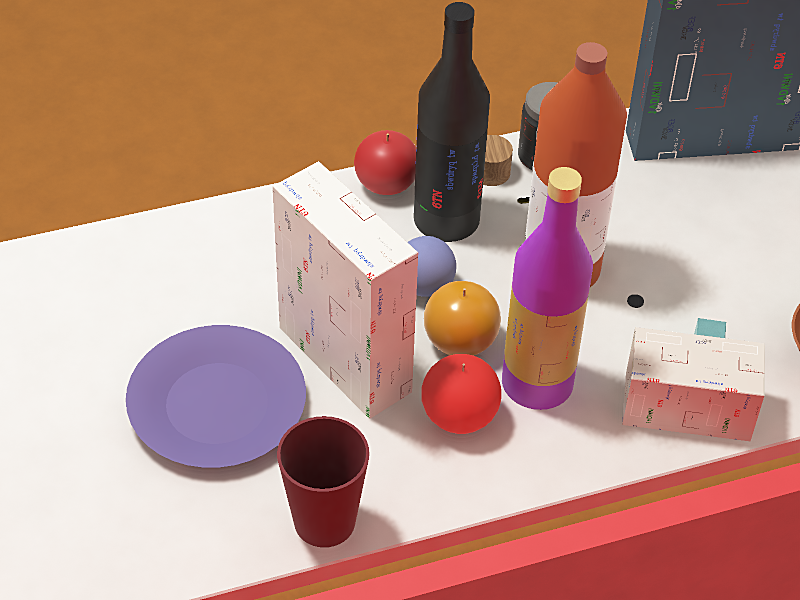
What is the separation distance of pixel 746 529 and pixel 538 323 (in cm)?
53.8

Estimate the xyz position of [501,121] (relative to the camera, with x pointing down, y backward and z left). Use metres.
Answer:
(-0.344, -3.227, -0.196)

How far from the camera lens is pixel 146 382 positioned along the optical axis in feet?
5.687

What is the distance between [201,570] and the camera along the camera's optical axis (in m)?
1.604

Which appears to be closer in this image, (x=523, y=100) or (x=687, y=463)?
(x=687, y=463)

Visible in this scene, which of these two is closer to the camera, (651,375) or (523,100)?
(651,375)

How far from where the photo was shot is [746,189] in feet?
6.417

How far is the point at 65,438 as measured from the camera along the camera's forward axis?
67.00 inches

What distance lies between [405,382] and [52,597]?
413 mm

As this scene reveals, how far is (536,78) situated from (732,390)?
5.680ft

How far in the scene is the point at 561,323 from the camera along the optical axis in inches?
64.37

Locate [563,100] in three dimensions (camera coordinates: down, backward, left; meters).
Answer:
(-0.198, -1.663, -0.162)

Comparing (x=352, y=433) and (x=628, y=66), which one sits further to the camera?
(x=628, y=66)

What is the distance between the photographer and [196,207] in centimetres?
191.8

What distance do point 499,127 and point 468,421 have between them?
161.4 cm

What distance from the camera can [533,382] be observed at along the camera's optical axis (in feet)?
5.597

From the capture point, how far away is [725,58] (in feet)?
6.149
